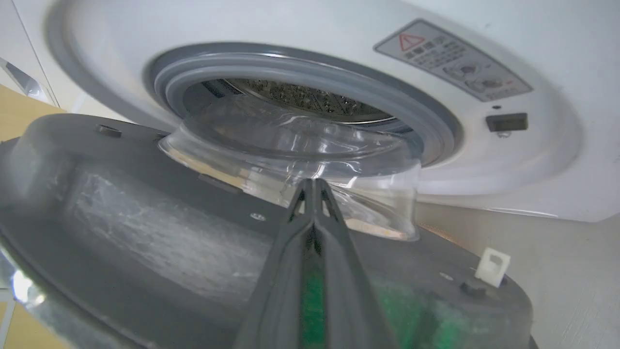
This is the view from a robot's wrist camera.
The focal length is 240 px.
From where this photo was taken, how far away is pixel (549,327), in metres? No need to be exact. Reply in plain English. Seen from the camera, pixel (549,327) lies at a depth of 0.42 m.
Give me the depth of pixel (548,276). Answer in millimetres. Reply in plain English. Pixel (548,276) sits 442 mm from the camera.
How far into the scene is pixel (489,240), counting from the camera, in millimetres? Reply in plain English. The camera sees pixel (489,240) at a depth of 523 mm.
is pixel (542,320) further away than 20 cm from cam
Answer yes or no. Yes.
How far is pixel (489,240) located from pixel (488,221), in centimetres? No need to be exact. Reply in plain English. A string stretched from pixel (489,240) to pixel (488,221) would measure 4 cm.
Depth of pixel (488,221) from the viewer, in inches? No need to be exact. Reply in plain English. Relative to the camera, pixel (488,221) sits at a depth of 21 in.
